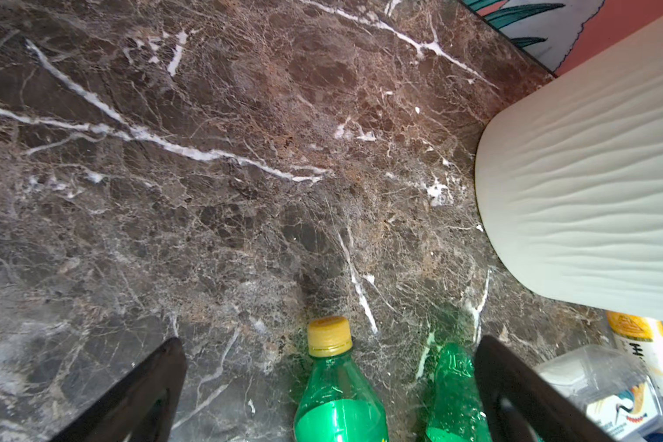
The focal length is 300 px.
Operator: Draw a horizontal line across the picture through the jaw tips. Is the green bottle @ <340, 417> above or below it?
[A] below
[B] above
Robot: [A]
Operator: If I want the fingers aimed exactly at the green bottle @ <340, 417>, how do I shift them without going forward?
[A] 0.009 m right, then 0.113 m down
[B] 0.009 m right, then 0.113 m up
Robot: [A]
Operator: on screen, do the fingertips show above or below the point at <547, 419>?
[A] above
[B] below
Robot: [A]
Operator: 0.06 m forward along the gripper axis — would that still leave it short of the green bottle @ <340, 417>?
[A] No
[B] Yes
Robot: [A]
